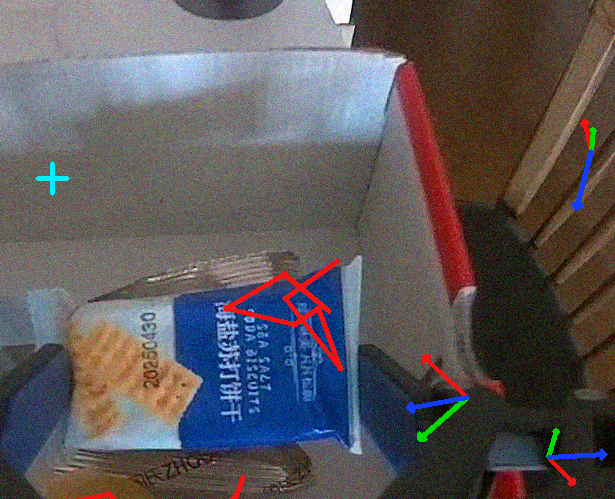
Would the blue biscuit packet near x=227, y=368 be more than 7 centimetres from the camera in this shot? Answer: yes
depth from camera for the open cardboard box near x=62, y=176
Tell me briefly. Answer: From the viewpoint of this photo, the open cardboard box near x=62, y=176 is 24.2 centimetres away.
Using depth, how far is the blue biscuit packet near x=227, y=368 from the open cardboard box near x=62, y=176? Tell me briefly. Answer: The blue biscuit packet near x=227, y=368 and the open cardboard box near x=62, y=176 are 14.7 centimetres apart.
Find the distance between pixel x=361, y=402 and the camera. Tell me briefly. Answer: Along the camera's viewing axis, pixel x=361, y=402 is 13.1 centimetres out.
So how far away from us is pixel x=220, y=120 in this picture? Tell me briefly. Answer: Pixel x=220, y=120 appears at a camera distance of 22.9 centimetres.
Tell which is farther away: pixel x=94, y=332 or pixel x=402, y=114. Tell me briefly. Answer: Checking pixel x=94, y=332 against pixel x=402, y=114, the farther from the camera turns out to be pixel x=402, y=114.
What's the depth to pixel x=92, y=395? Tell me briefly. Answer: From the viewpoint of this photo, pixel x=92, y=395 is 13.3 centimetres away.
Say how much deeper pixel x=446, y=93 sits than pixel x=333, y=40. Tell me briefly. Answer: The depth gap between pixel x=333, y=40 and the farther pixel x=446, y=93 is 108.0 centimetres.
